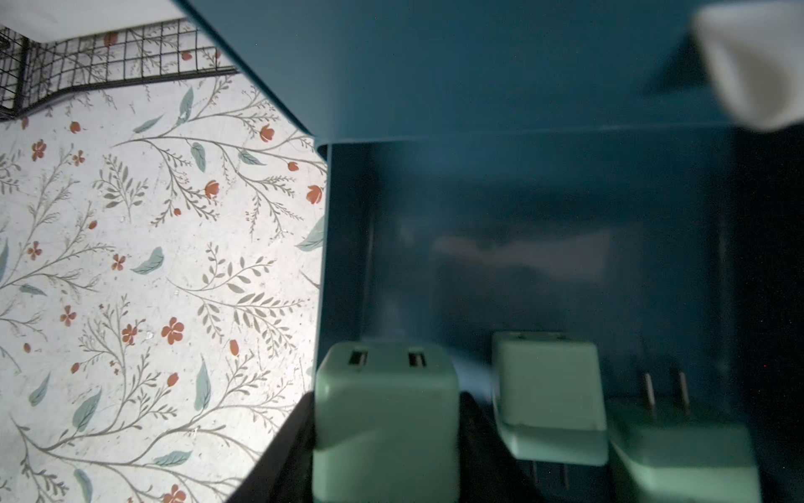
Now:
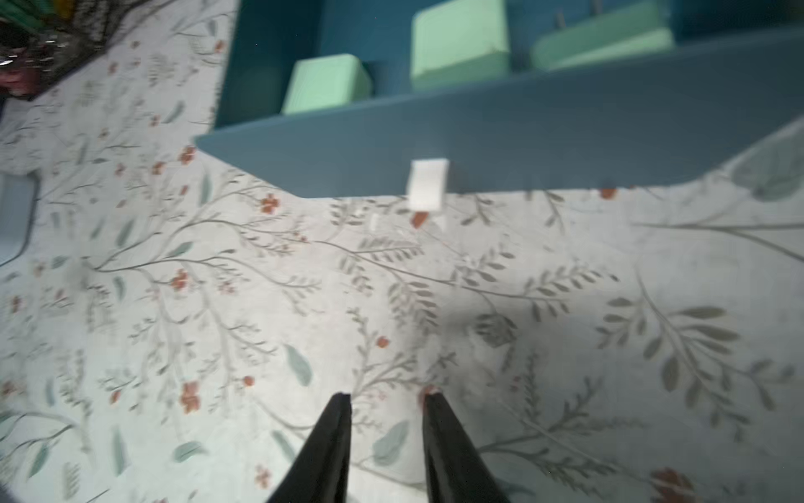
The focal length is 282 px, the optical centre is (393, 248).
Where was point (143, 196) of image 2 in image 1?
[113, 372]
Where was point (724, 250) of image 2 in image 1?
out of view
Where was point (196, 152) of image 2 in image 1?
[190, 336]
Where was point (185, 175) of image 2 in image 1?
[175, 363]
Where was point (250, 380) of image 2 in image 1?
out of view
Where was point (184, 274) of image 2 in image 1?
[185, 501]
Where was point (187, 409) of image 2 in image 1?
out of view
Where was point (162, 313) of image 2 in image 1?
out of view
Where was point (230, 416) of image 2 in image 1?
out of view
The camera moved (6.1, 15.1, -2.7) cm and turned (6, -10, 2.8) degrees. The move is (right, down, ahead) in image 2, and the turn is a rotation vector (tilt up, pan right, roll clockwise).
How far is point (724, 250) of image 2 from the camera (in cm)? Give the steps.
Same point in image 1: out of view, so can't triangulate
Depth by eye ≈ 10.0 cm
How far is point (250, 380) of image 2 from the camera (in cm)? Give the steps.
Same point in image 1: out of view, so can't triangulate
Depth by eye ≈ 16.3 cm
